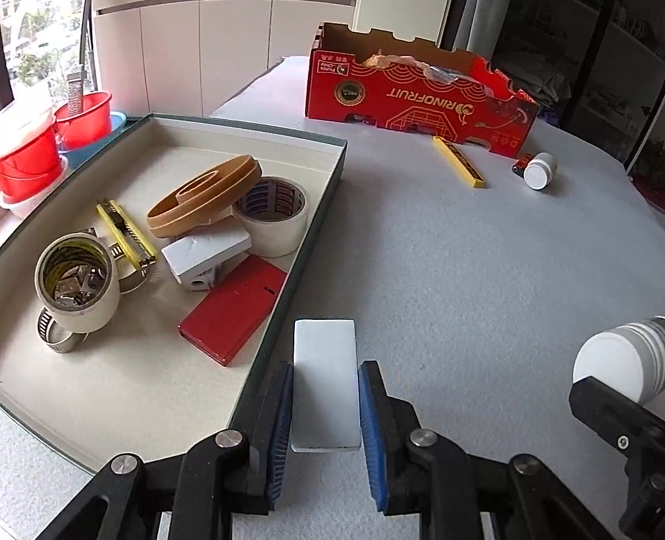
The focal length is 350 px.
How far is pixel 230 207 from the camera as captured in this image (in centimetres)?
20.8

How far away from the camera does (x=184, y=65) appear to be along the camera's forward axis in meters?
1.12

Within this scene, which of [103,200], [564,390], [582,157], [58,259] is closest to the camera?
[58,259]

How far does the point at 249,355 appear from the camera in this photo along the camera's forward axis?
177 millimetres

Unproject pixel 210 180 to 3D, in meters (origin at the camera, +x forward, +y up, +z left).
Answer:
(0.203, 0.056, 0.076)

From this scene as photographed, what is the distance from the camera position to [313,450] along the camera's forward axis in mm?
106

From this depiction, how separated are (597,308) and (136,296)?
0.36 metres

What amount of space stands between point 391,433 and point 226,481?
4.2cm

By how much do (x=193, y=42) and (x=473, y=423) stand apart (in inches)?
55.96

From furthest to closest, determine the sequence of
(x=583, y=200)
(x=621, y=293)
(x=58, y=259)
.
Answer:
(x=583, y=200)
(x=621, y=293)
(x=58, y=259)

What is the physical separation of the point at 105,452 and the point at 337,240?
0.20 metres

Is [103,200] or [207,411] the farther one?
[103,200]

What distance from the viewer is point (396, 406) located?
0.301 ft

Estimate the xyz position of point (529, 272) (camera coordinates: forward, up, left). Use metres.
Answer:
(0.261, -0.001, -0.166)

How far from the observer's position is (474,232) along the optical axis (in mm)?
282

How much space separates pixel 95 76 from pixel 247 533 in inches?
72.40

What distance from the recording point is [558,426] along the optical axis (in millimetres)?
171

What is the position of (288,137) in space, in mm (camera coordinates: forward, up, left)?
(286, 116, 38)

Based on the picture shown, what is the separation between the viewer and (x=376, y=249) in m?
0.25

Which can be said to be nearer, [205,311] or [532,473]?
[532,473]

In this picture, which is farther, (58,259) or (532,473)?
(58,259)

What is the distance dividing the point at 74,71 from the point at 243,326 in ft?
4.94

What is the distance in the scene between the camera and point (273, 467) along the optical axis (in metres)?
0.07
